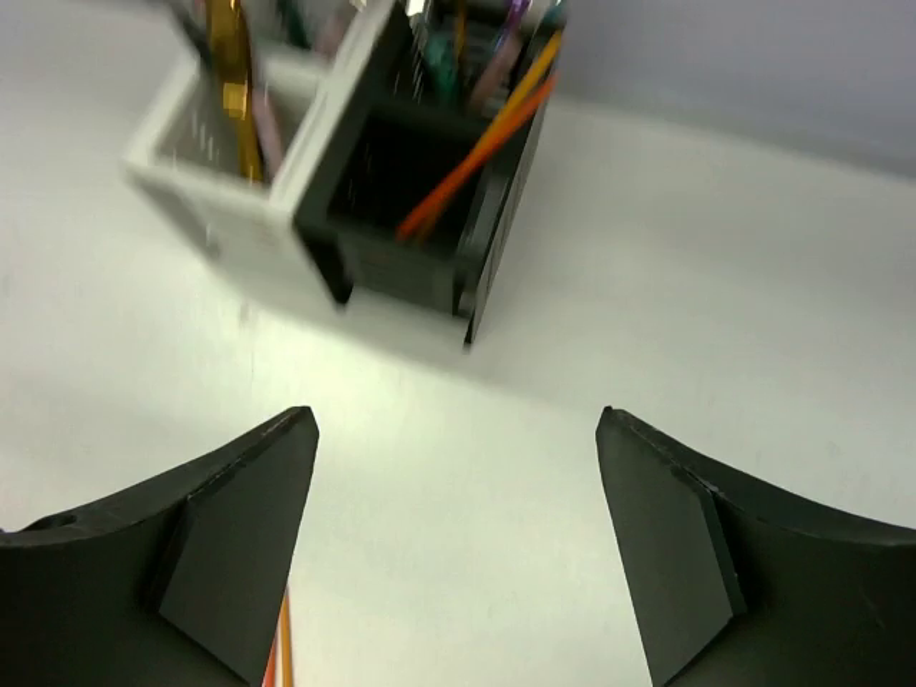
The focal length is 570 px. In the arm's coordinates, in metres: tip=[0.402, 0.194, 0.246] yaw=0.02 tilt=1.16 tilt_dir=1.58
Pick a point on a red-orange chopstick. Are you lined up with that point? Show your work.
Red-orange chopstick: pixel (475, 161)
Going straight down, the gripper lands at: (452, 480)
Error right in the image: about 0.013 m
Error up in the image: about 0.168 m
Image right, in the arm's axes = (cos(yaw), sin(yaw)) = (cos(0.02), sin(0.02)) = (1.000, 0.020)
Image up, in the arm's axes = (-sin(yaw), cos(yaw)) = (-0.020, 1.000)
Move = error right * image right + error up * image up = 0.013 * (1.000, 0.020) + 0.168 * (-0.020, 1.000) = (0.010, 0.168) m
Target = tip + move = (0.402, 0.194) + (0.010, 0.168) = (0.412, 0.362) m
Length of the move = sqrt(0.010^2 + 0.168^2) = 0.168 m
Lined up (within 0.02 m)? 0.168 >= 0.02, so no
